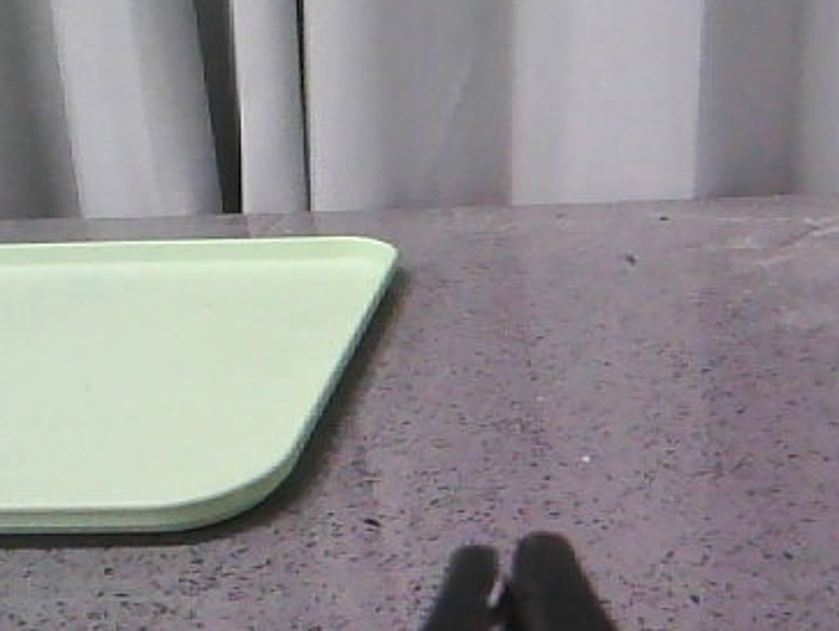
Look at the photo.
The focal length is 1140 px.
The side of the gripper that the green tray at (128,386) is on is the left.
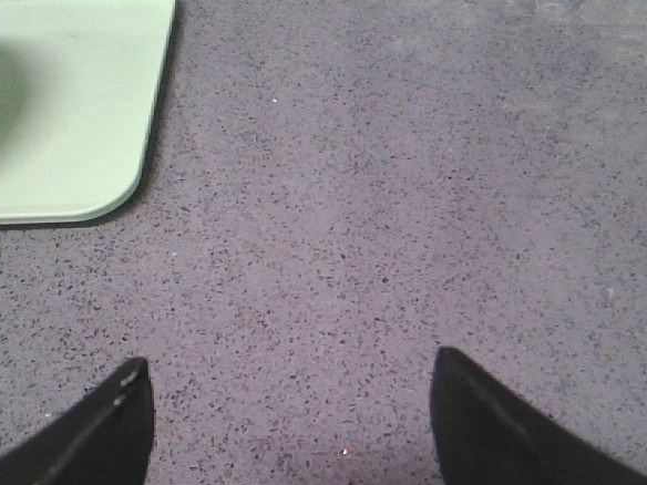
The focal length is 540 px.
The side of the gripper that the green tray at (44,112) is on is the left.
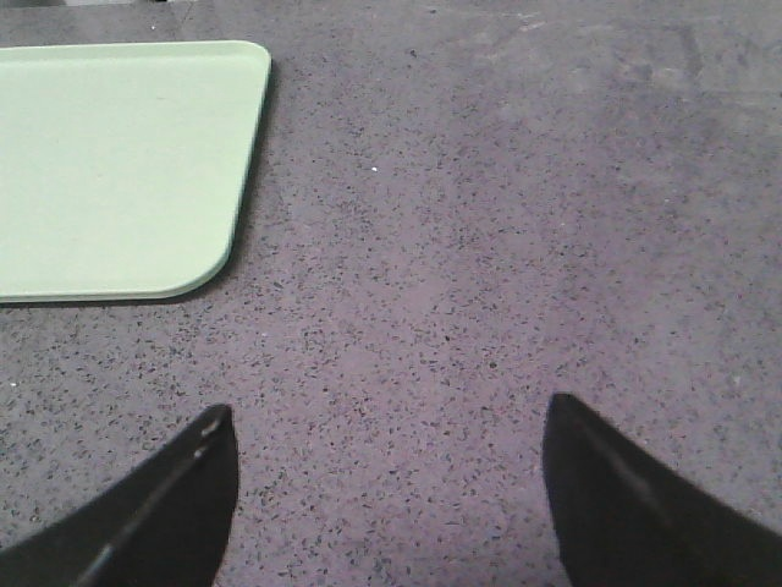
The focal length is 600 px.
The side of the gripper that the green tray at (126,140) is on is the left.
